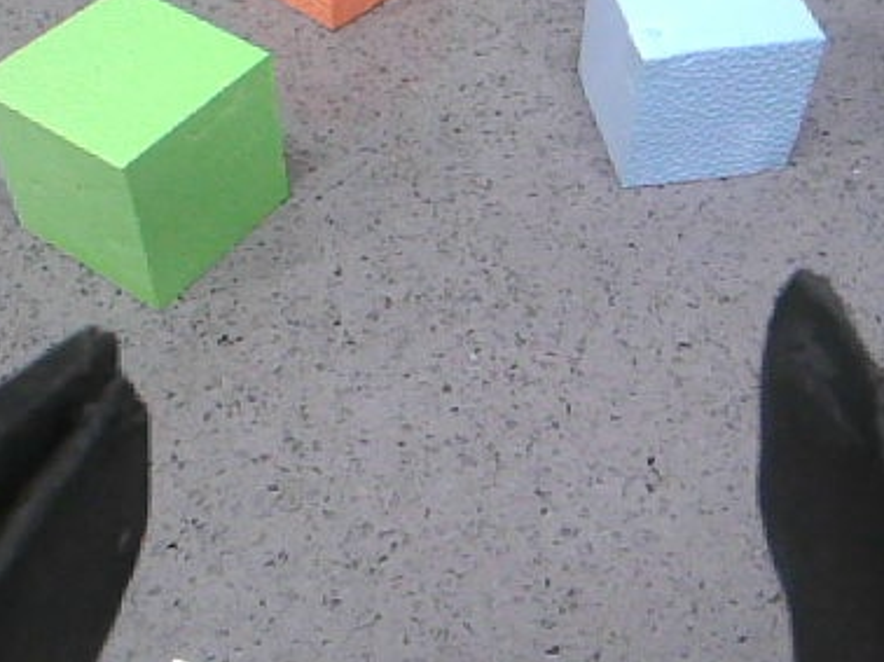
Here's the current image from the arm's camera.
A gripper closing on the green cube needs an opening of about nine centimetres.
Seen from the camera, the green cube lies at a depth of thirty-two centimetres.
